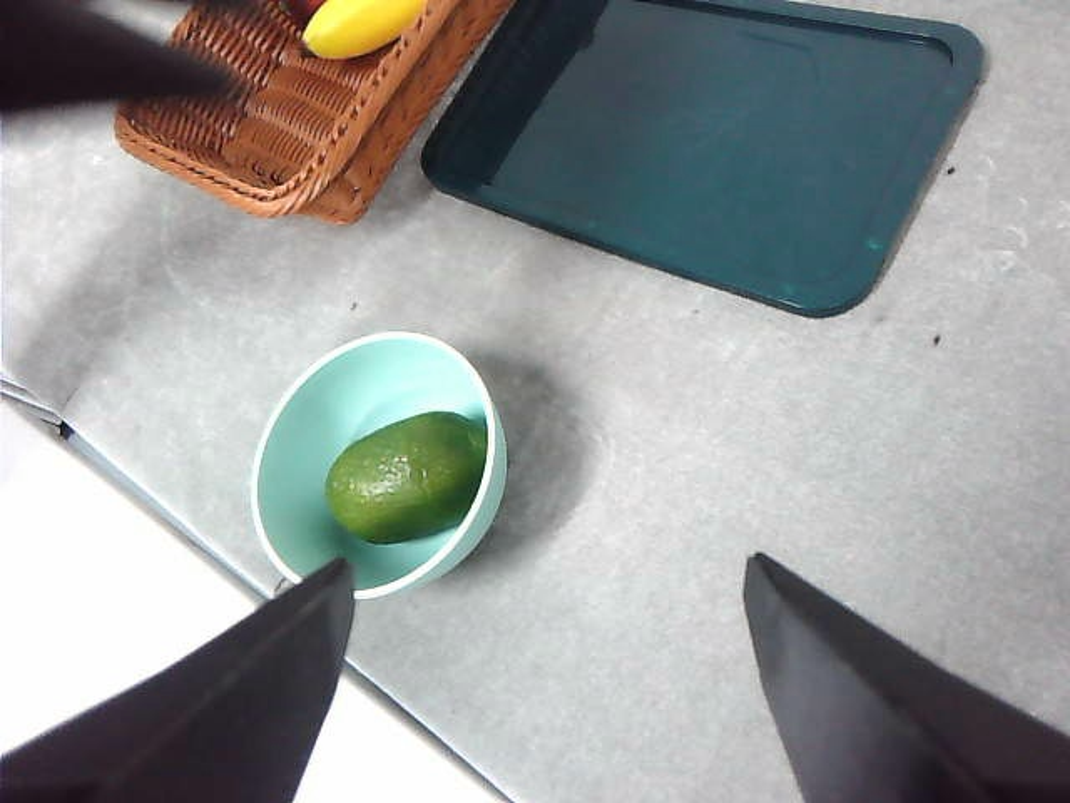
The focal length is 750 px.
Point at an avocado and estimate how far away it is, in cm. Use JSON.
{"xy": [405, 477], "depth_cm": 32.3}
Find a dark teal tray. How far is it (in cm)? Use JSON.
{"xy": [719, 136], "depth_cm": 38.8}
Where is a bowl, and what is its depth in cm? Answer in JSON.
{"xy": [360, 390], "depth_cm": 37.4}
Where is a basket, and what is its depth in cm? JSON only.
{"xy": [286, 117], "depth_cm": 50.1}
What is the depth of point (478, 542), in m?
0.357
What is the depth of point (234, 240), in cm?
48.6
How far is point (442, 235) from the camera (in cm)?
43.1
